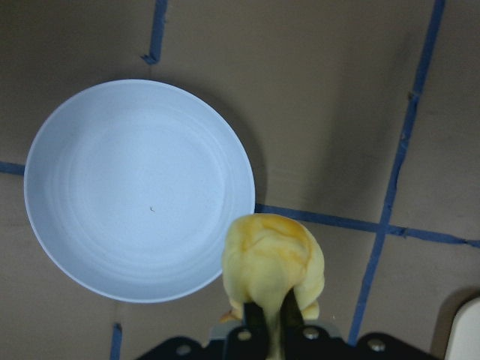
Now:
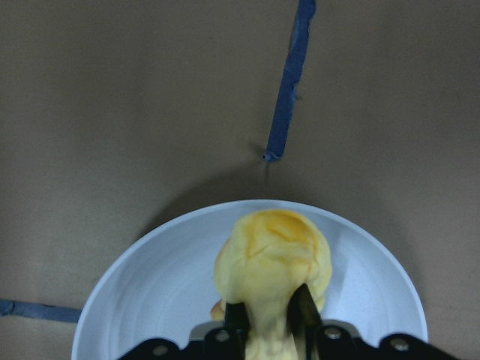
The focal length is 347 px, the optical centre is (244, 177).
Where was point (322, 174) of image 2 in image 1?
[186, 73]
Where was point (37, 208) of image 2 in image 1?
[3, 96]
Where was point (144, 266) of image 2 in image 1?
[69, 128]
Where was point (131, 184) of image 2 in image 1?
[63, 80]
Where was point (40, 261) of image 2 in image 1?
[6, 132]
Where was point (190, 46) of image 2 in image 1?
out of view
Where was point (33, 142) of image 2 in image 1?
[0, 52]
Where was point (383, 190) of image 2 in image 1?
[228, 83]
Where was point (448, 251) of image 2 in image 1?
[276, 127]
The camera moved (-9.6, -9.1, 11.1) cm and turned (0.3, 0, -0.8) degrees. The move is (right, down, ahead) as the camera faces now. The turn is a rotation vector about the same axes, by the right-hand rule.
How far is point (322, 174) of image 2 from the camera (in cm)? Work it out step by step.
In image 1: (186, 73)
Lens distortion: small
Without the rotation = (186, 73) rotated by (-0.3, 0, 0.8) degrees = (188, 74)
Disparity in x = 188 - 322 = -134 px
Pixels from centre = 188 - 244 = -56 px
Depth = (focal length * move right - pixels from centre * move ahead) / disparity = (347 * (-9.6) - (-56) * 11.1) / (-134) = (-3331.2 - (-621.6)) / (-134) = -2709.6 / (-134) = 20.2 cm
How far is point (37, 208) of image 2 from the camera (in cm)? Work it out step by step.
In image 1: (3, 96)
Lens distortion: small
Without the rotation = (3, 96) rotated by (-0.3, 0, 0.8) degrees = (4, 95)
Disparity in y = 95 - 208 = -113 px
Pixels from centre = 95 - 177 = -82 px
Depth = (focal length * move down - pixels from centre * move ahead) / disparity = (347 * (-9.1) - (-82) * 11.1) / (-113) = (-3157.7 - (-910.2)) / (-113) = -2247.5 / (-113) = 19.9 cm
